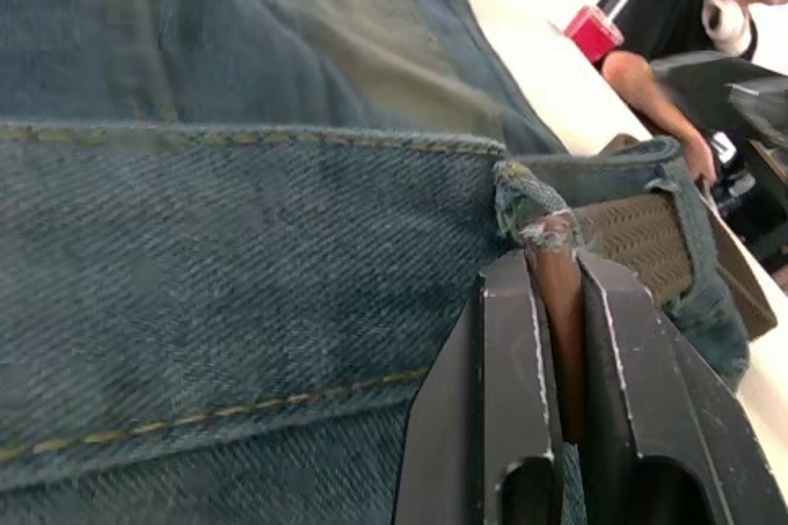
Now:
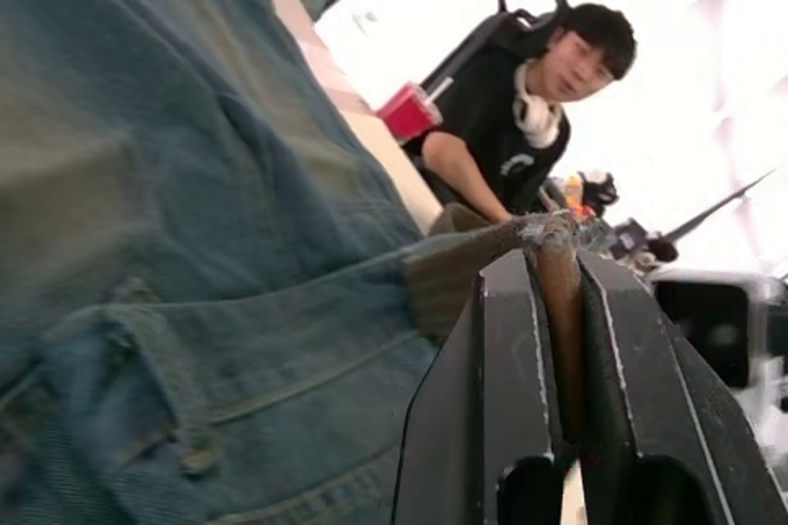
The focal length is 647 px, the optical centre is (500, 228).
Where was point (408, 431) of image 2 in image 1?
on the gripper
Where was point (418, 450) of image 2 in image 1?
on the gripper
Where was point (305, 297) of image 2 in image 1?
hidden
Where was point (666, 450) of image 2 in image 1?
on the gripper
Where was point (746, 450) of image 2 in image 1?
on the gripper
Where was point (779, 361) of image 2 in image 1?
out of view
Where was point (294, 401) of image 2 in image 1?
hidden
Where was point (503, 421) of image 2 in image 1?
on the gripper
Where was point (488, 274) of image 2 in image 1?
on the gripper
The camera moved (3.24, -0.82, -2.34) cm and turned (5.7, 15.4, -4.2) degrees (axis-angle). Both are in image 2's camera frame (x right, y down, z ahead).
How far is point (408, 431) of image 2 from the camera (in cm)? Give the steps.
In image 1: it moves with the camera, so can't triangulate
Estimated depth ≈ 6.6 cm
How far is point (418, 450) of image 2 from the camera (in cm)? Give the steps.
In image 1: it moves with the camera, so can't triangulate
Estimated depth ≈ 6.4 cm
